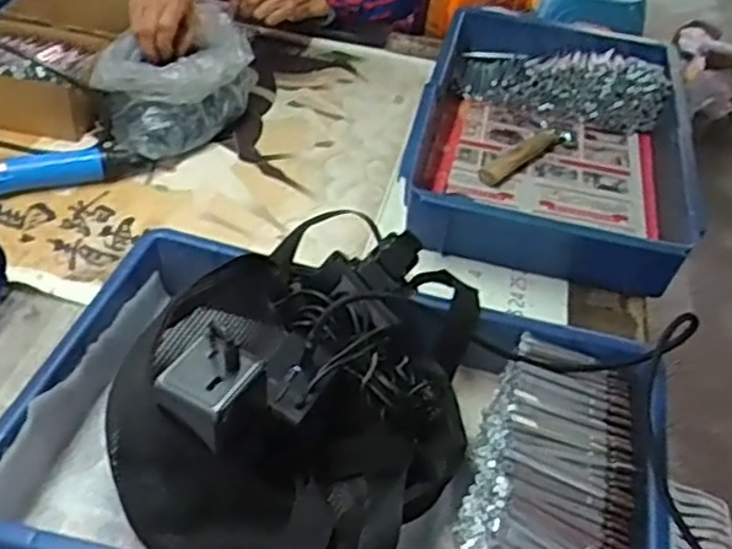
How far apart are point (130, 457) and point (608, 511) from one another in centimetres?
31.9

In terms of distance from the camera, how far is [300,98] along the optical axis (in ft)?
3.089

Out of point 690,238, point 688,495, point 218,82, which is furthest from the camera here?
point 688,495

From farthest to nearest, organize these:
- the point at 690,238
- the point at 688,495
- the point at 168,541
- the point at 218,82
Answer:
the point at 688,495 → the point at 218,82 → the point at 690,238 → the point at 168,541

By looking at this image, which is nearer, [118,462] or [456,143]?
[118,462]

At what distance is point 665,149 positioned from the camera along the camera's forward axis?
2.788 ft

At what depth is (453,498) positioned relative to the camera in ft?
1.804

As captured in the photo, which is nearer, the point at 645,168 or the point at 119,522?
the point at 119,522

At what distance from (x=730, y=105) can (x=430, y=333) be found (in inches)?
79.50

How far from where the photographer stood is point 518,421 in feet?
1.698

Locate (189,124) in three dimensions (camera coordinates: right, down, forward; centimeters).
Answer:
(-18.9, -16.0, 81.8)

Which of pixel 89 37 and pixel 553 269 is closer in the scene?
pixel 553 269

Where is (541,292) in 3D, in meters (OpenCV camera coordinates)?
(0.168, 0.018, 0.734)

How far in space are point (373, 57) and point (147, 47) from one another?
1.044ft

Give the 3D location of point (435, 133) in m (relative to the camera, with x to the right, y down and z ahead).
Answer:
(0.081, -0.164, 0.891)

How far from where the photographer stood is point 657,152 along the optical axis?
0.886 meters

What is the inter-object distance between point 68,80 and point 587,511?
651 mm

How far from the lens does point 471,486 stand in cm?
53.9

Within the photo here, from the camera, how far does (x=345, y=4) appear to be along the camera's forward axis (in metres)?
1.029

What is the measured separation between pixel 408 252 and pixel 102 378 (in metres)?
0.254

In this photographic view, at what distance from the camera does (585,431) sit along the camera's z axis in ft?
1.720

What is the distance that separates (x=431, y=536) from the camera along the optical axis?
1.773 ft

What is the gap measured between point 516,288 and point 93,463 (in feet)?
1.342
